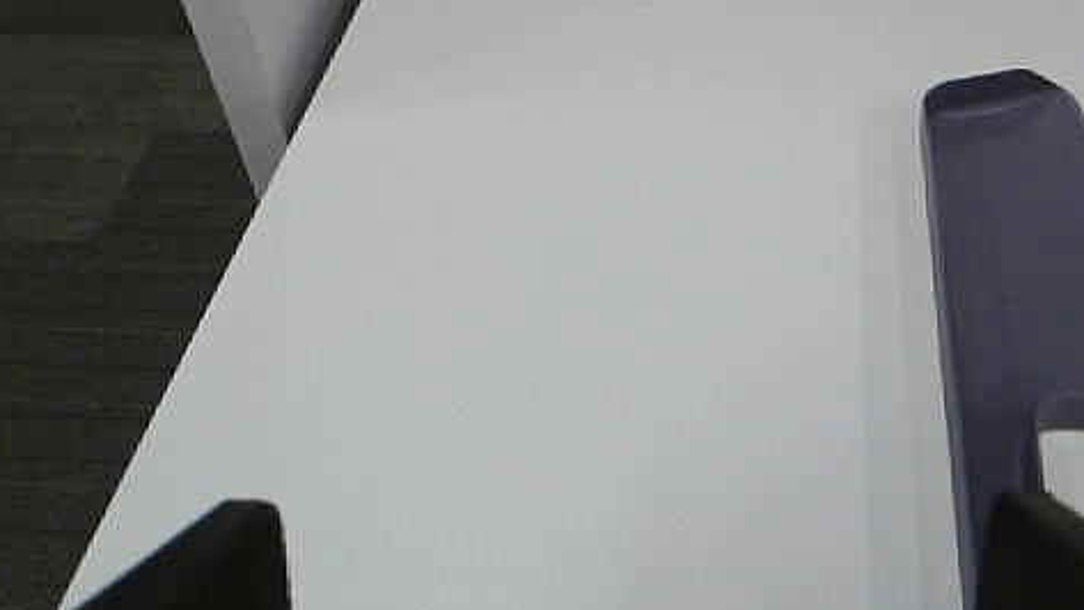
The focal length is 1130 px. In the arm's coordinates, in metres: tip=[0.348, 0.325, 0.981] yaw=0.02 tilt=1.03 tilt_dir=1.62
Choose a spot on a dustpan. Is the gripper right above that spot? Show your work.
Dustpan: at (1048, 285)
Spot straight below the gripper: below the picture
Gap right in the picture: about 0.171 m
Gap up in the picture: about 0.248 m
Picture right, in the arm's axes = (cos(yaw), sin(yaw)) = (cos(0.02), sin(0.02)) = (1.000, 0.020)
Picture up, in the arm's axes = (-sin(yaw), cos(yaw)) = (-0.020, 1.000)
Move = gap right * picture right + gap up * picture up = 0.171 * (1.000, 0.020) + 0.248 * (-0.020, 1.000) = (0.166, 0.251) m
New position = tip + move = (0.348, 0.325) + (0.166, 0.251) = (0.514, 0.576) m
Distance to move = sqrt(0.166^2 + 0.251^2) = 0.301 m
Lined up (within 0.02 m)? 0.301 >= 0.02, so no
